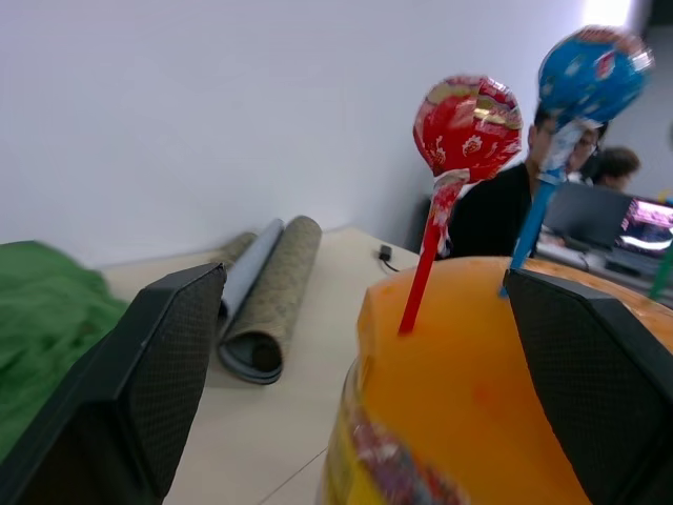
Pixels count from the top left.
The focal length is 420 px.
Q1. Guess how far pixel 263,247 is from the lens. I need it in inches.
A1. 24.0

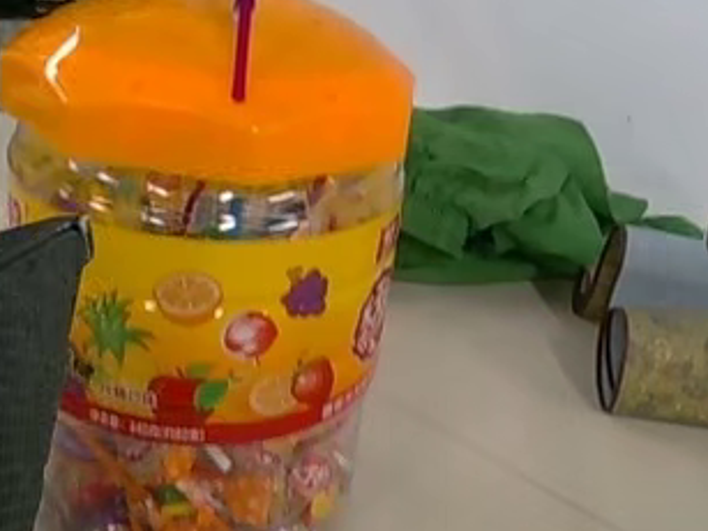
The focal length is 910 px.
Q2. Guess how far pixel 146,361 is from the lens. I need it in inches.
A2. 12.4

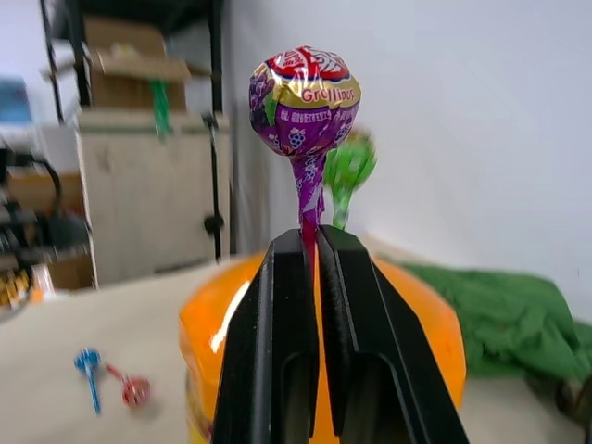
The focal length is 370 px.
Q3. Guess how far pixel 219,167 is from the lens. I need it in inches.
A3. 39.8

